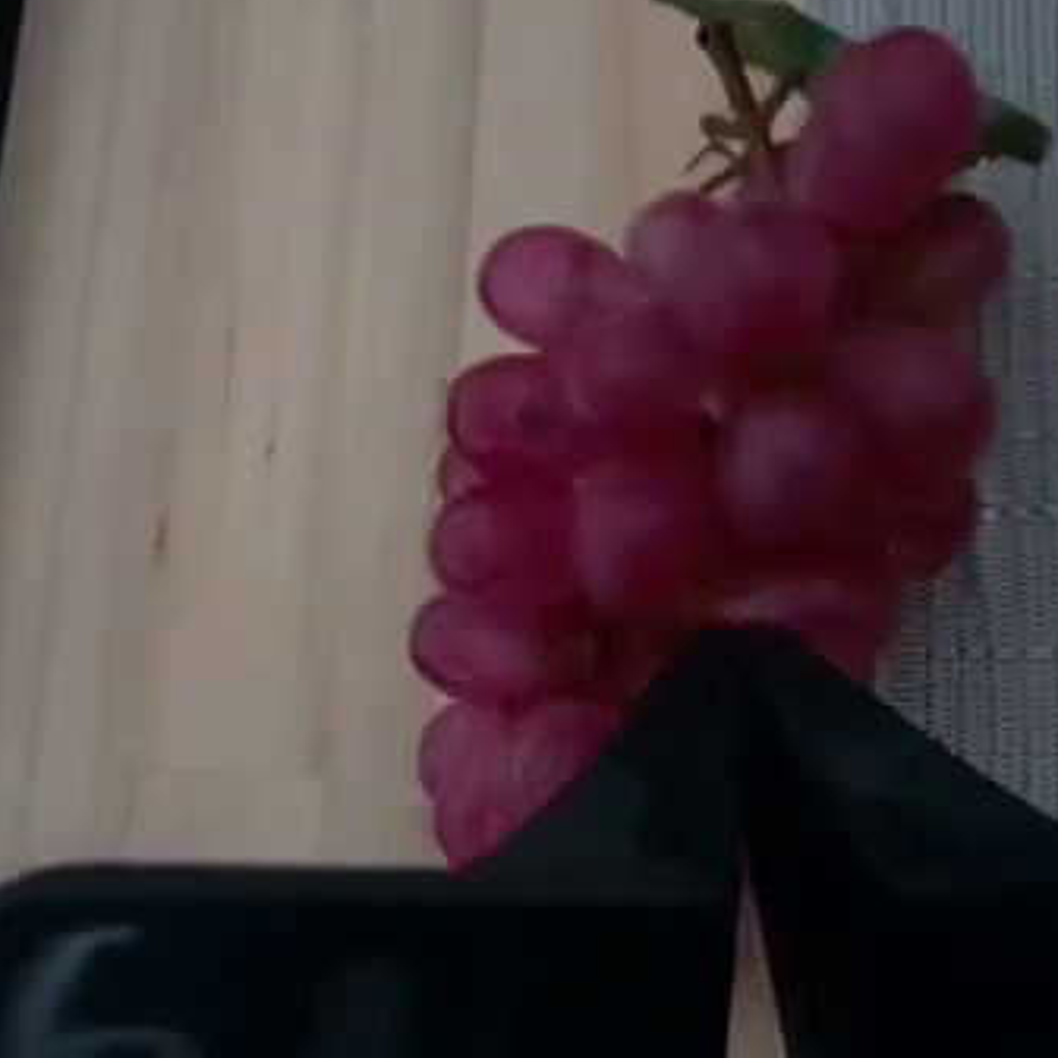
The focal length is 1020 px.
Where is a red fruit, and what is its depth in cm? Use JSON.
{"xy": [505, 659], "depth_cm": 12.0}
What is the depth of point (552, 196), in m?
0.18
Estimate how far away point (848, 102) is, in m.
0.12
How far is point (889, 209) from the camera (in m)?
0.12
